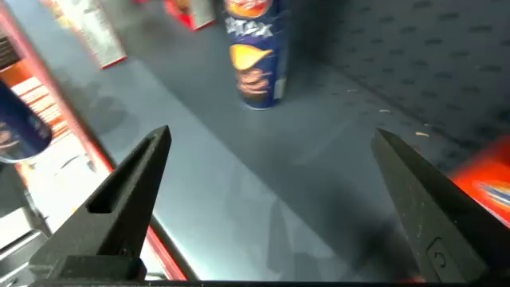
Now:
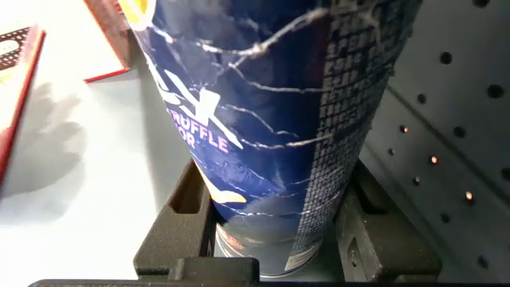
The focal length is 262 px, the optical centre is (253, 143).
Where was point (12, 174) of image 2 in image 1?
[89, 130]
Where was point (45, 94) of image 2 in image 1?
[72, 86]
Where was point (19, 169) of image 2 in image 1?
[92, 126]
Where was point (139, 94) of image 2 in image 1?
[141, 72]
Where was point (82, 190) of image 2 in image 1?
[142, 123]
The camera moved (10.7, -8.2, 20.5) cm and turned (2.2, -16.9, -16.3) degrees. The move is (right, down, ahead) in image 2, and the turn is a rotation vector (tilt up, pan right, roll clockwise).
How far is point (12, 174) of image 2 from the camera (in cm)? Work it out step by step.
In image 1: (89, 130)
Lens distortion: small
Without the rotation = (89, 130) rotated by (-2.2, 16.9, 16.3) degrees = (189, 111)
Disparity in x = 189 - 12 = 177 px
Pixels from centre = 189 - 253 = -64 px
Depth = (focal length * move right - pixels from centre * move ahead) / disparity = (262 * 10.7 - (-64) * 20.5) / 177 = (2803.4 - (-1312)) / 177 = 4115.4 / 177 = 23.3 cm
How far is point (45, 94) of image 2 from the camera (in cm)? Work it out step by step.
In image 1: (72, 86)
Lens distortion: small
Without the rotation = (72, 86) rotated by (-2.2, 16.9, 16.3) degrees = (187, 71)
Disparity in x = 187 - 45 = 142 px
Pixels from centre = 187 - 253 = -66 px
Depth = (focal length * move right - pixels from centre * move ahead) / disparity = (262 * 10.7 - (-66) * 20.5) / 142 = (2803.4 - (-1353)) / 142 = 4156.4 / 142 = 29.3 cm
